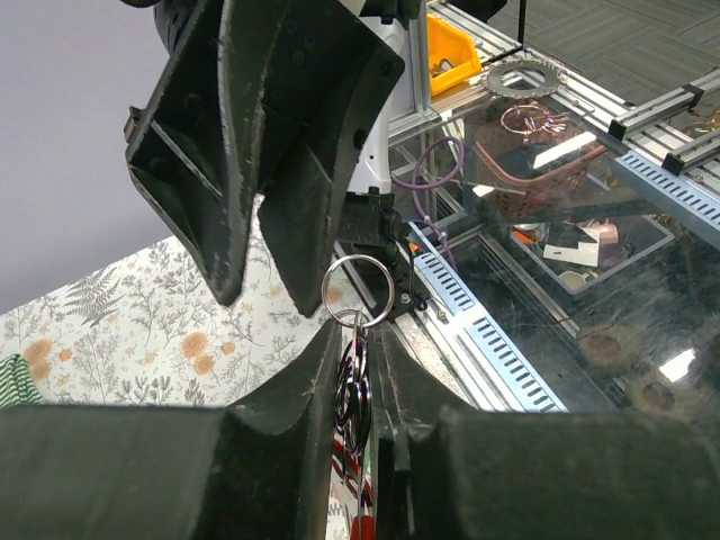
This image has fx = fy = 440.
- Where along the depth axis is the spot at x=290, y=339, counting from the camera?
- 605 millimetres
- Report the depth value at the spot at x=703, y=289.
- 544 millimetres
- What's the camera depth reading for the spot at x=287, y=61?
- 180 millimetres
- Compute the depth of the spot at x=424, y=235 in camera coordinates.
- 675 millimetres
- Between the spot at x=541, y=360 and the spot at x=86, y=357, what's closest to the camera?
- the spot at x=541, y=360
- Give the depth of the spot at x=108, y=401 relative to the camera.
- 594 millimetres
